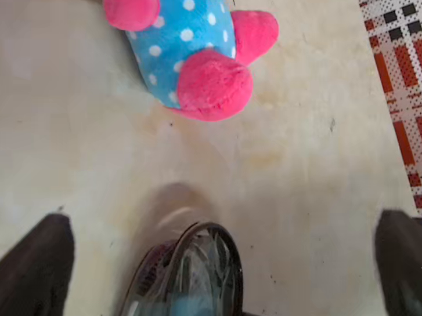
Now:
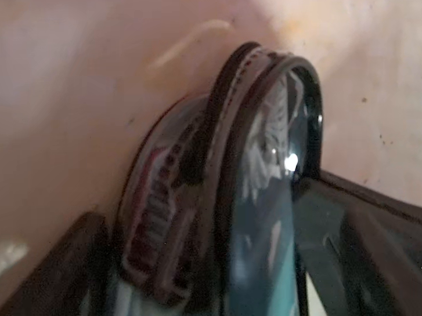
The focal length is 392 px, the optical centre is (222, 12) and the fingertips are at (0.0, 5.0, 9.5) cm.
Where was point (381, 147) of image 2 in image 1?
[273, 285]
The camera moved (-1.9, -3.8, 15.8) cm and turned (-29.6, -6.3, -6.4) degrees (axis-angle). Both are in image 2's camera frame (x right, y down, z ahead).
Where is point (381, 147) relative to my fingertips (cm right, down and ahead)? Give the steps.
Same point in image 1: (273, 285)
Lens distortion: small, but non-square pixels can throw off triangulation
Estimated depth ≈ 20.6 cm
Right of the camera ≈ 8.4 cm
Down from the camera ≈ 6.7 cm
From the fingertips = (right, down, depth) − fingertips = (8.4, 6.7, 20.6) − (0.0, 5.0, 9.5) = (8.4, 1.7, 11.1) cm
Between the fingers? no
